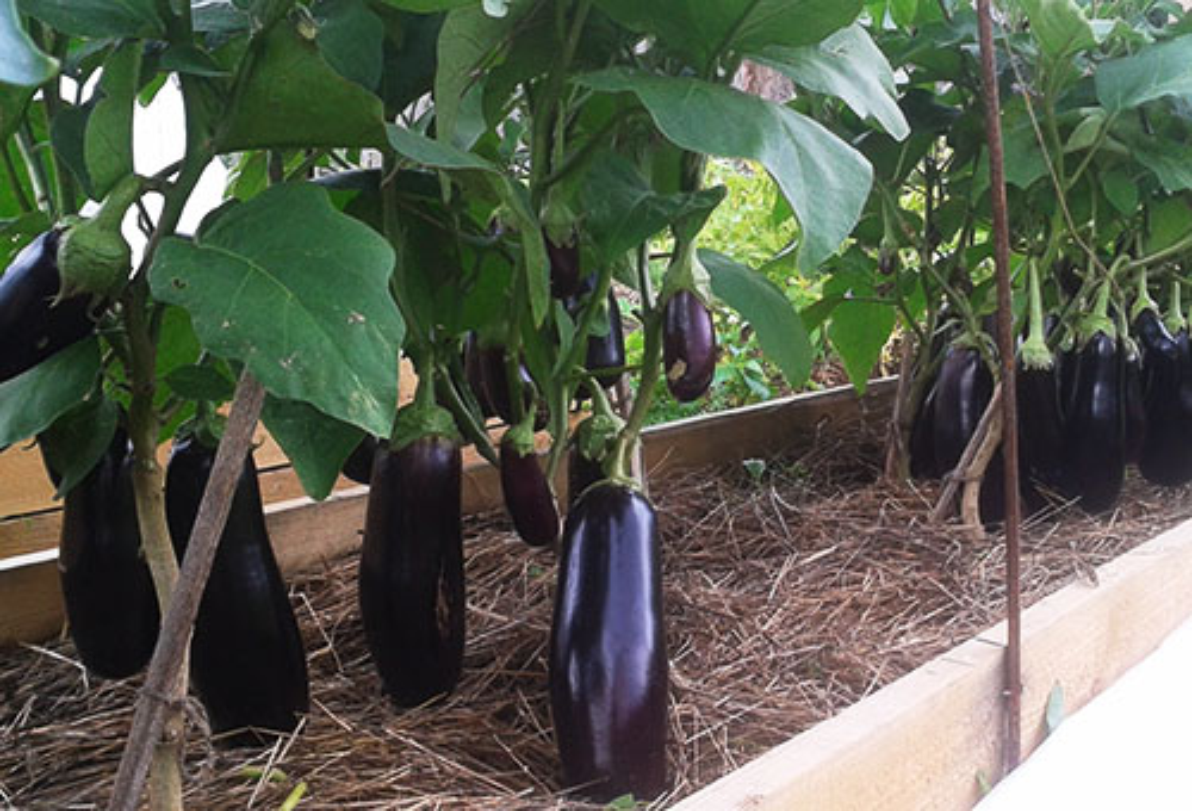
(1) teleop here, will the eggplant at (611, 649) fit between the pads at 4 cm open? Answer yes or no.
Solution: no
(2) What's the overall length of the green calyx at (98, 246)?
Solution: 6.9 cm
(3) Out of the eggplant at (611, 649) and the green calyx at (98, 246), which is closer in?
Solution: the green calyx
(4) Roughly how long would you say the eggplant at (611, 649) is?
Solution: 21.4 cm
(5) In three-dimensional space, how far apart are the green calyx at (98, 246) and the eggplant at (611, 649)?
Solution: 43.9 cm
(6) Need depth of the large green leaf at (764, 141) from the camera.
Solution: 95.5 cm
